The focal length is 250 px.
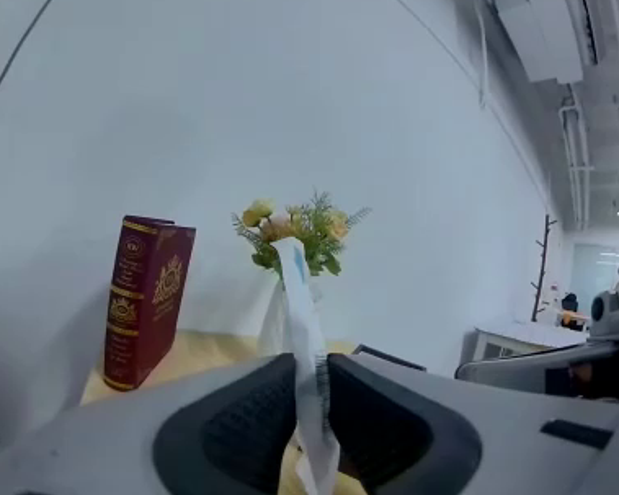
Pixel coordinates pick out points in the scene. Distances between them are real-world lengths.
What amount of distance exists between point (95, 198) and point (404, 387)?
1.768ft

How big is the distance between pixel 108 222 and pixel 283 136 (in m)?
0.42

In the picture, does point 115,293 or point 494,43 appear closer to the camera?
point 115,293

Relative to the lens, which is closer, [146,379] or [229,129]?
[146,379]

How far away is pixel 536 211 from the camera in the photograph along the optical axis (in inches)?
80.51

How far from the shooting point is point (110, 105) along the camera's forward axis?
0.36 m

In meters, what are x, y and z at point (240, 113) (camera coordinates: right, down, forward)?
(-0.155, -0.302, 0.502)

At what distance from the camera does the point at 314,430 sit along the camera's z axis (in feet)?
0.33

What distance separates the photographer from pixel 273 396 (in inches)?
3.38

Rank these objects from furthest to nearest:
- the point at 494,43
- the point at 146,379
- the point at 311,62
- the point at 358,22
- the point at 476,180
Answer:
1. the point at 494,43
2. the point at 476,180
3. the point at 358,22
4. the point at 311,62
5. the point at 146,379

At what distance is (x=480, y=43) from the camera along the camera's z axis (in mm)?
1208

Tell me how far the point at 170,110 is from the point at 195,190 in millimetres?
177

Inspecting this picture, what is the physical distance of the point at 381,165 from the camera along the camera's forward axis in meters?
0.74

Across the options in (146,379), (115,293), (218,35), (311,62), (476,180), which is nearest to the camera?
(115,293)

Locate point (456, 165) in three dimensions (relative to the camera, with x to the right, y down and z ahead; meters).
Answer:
(0.684, -0.375, 1.014)

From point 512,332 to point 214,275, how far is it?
1.57m

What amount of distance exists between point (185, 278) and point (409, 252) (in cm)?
72.9

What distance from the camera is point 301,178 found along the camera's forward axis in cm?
59.8

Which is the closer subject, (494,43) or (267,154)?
(267,154)

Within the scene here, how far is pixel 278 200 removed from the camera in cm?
57.1

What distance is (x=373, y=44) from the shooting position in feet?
2.29

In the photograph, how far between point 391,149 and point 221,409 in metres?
0.85

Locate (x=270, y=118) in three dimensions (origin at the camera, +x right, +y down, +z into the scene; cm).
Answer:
(-9.3, -30.7, 54.0)
